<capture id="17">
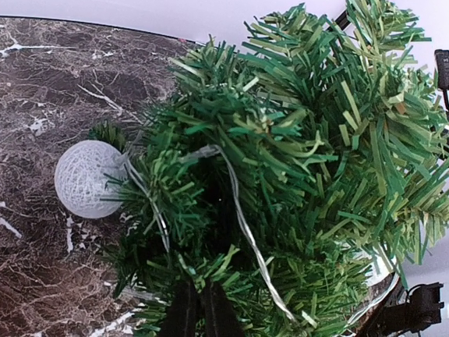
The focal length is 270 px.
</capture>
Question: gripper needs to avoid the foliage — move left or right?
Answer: left

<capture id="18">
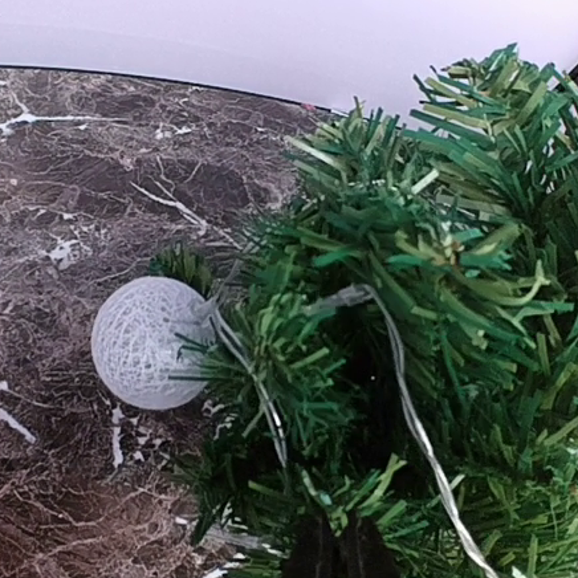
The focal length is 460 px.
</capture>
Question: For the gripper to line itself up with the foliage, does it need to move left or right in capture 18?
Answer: right

